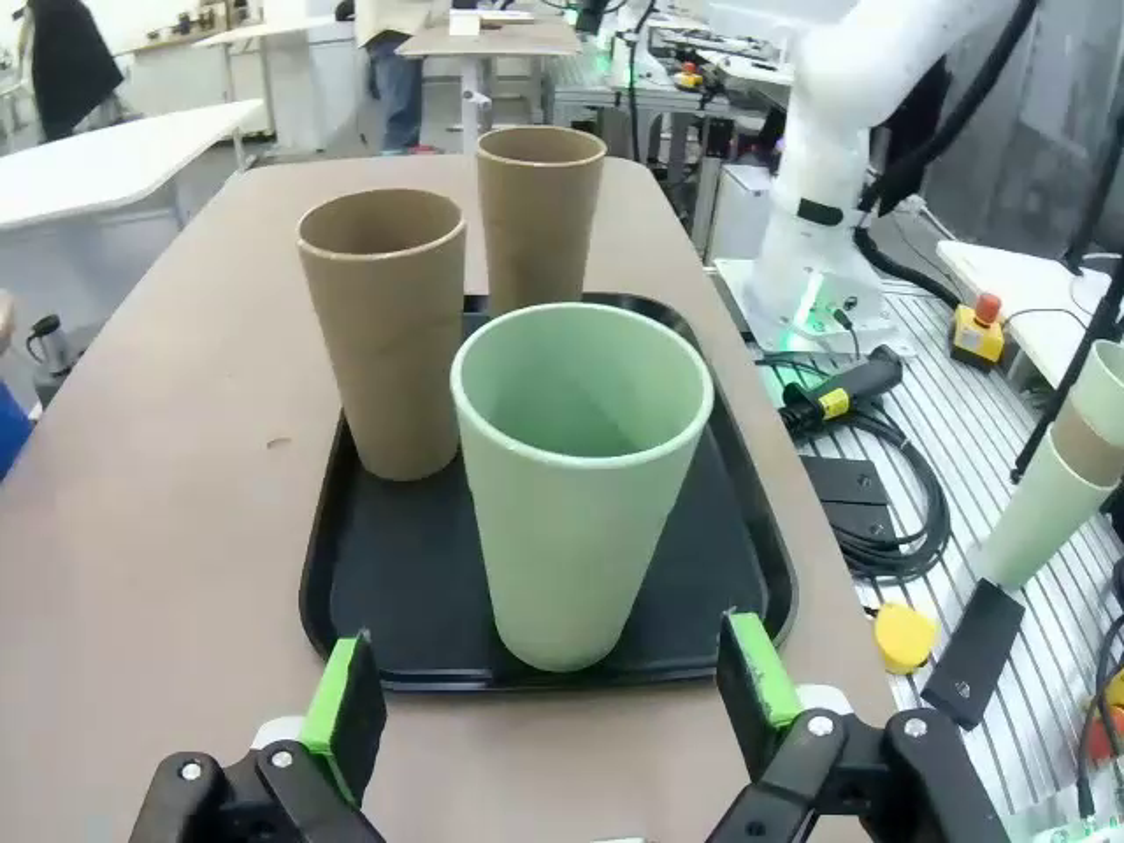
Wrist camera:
Query: I'm about to grab the mint green cup. How wide is it? [inches]
Result: 2.9 inches
Query: Range to the mint green cup? [inches]
Result: 10.4 inches
